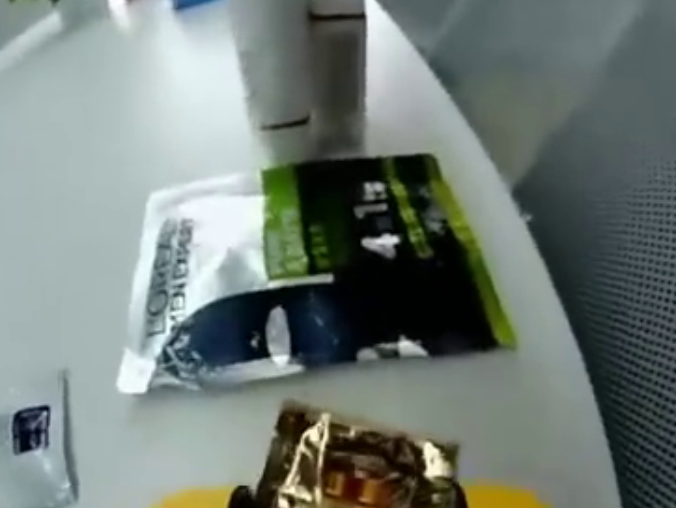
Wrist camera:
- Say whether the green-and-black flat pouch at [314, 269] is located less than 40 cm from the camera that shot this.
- Yep
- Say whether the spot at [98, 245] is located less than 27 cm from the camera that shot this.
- Yep
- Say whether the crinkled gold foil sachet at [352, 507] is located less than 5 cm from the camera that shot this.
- Nope
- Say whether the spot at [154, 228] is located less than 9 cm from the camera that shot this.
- Nope
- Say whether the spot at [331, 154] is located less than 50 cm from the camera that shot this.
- Yep
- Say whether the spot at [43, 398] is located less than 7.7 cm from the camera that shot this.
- Nope
